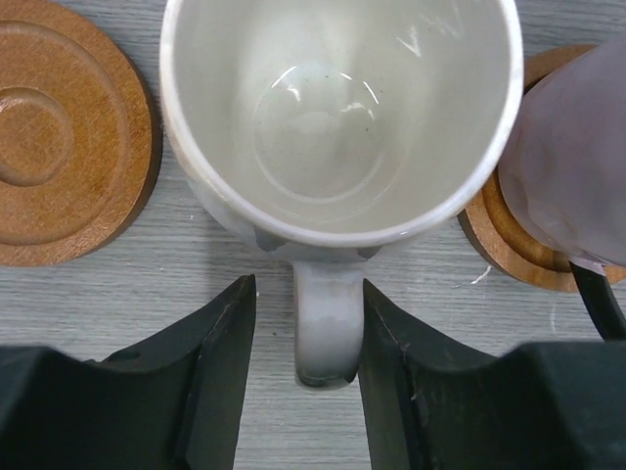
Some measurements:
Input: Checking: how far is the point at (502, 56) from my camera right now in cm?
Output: 8.4
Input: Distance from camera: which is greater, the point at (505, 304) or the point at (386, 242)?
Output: point at (505, 304)
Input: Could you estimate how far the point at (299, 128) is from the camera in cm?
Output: 16.3
